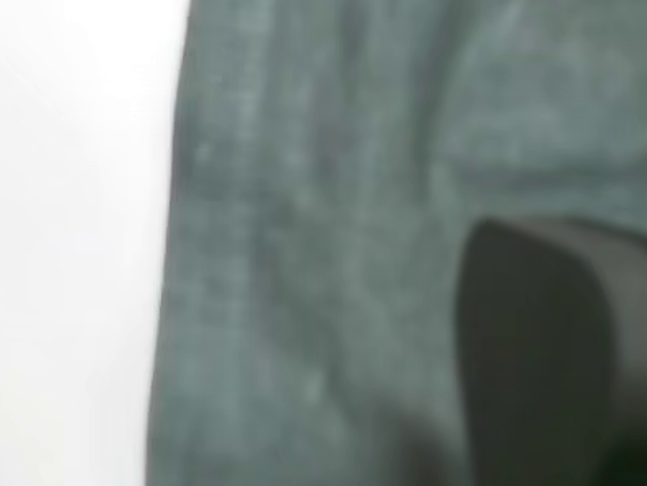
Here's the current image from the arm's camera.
Tell me the distance between the camera and pixel (379,285). 165 millimeters
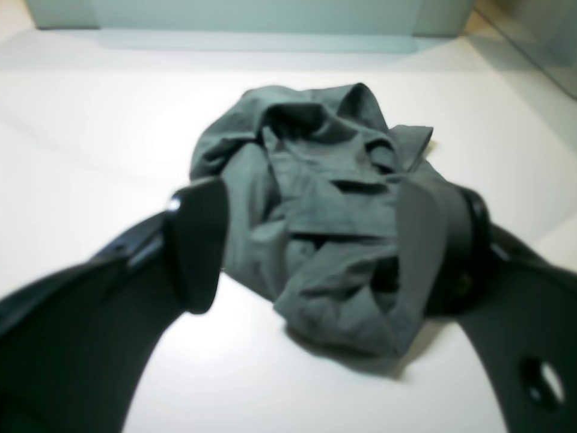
Tell me the distance between the camera and the pale grey-green box located at (262,18). 562 millimeters
